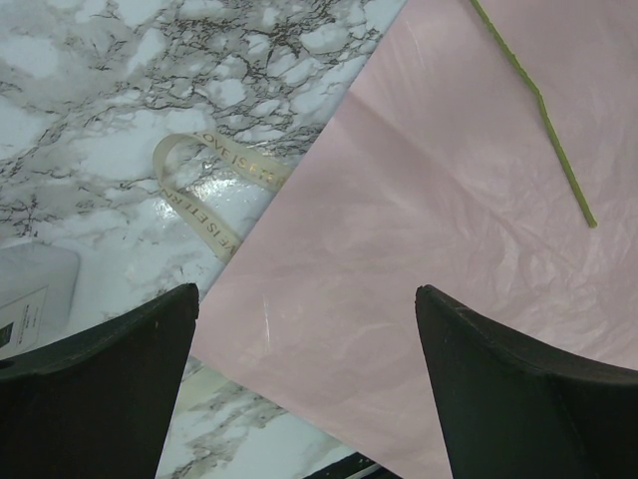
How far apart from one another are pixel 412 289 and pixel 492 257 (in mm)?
85

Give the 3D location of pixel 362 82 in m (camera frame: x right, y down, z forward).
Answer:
(0.035, -0.138, 0.331)

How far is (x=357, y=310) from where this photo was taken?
359mm

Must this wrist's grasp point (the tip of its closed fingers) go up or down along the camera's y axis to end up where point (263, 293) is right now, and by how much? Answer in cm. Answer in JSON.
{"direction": "down", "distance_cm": 2.5}

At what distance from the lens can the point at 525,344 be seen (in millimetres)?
87

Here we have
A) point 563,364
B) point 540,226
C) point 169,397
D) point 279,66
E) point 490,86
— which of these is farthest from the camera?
point 540,226

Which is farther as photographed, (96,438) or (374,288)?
(374,288)

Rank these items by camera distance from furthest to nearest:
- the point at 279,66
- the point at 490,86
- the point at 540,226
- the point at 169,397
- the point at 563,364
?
the point at 540,226, the point at 490,86, the point at 279,66, the point at 169,397, the point at 563,364

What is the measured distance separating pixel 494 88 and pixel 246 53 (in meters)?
0.219

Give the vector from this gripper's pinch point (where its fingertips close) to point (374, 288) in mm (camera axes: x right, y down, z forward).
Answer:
(55, 22, 209)

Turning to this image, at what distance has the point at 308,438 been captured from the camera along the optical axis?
0.383 meters

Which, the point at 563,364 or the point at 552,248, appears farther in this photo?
the point at 552,248

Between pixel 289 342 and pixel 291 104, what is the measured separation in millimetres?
209

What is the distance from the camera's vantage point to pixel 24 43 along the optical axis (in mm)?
300

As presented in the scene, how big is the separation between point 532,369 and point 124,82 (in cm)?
34.9

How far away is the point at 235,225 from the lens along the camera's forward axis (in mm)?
340

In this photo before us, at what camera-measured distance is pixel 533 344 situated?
8.8cm

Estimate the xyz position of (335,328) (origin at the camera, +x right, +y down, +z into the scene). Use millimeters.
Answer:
(13, 77, 358)

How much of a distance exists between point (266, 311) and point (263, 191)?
10.6cm

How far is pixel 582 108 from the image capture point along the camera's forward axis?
36.0 cm

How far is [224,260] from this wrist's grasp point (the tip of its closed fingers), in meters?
0.209

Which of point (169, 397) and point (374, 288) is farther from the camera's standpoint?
point (374, 288)

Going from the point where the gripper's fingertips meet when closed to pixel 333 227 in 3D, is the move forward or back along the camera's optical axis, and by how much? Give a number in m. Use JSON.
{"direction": "forward", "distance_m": 0.192}

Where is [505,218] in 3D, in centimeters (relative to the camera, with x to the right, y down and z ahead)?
(17.5, -2.5, 36.8)

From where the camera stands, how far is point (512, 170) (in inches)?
14.23

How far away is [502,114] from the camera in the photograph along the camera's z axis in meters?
0.352

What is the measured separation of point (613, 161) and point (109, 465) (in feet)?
1.493
